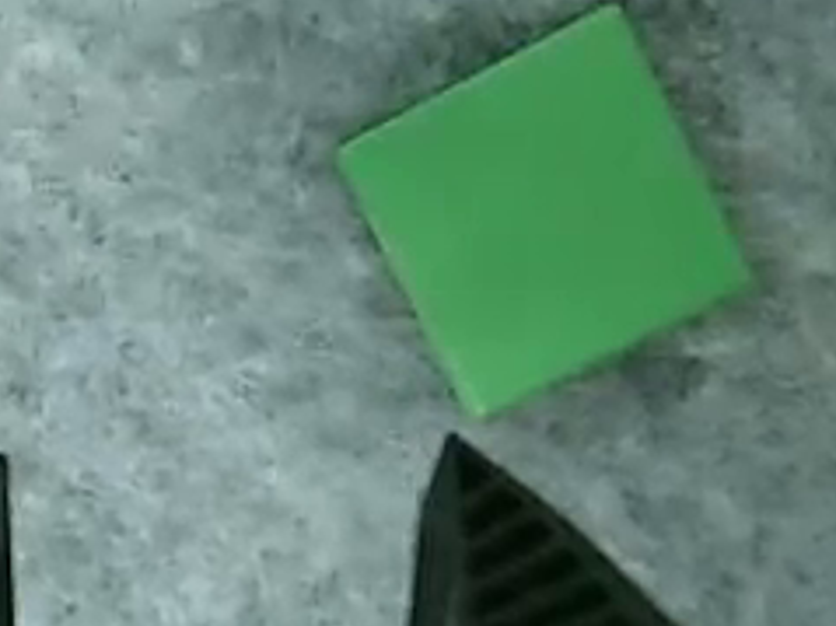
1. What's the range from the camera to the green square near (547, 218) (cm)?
17.9 cm.
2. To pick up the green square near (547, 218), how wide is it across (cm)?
3.6 cm.
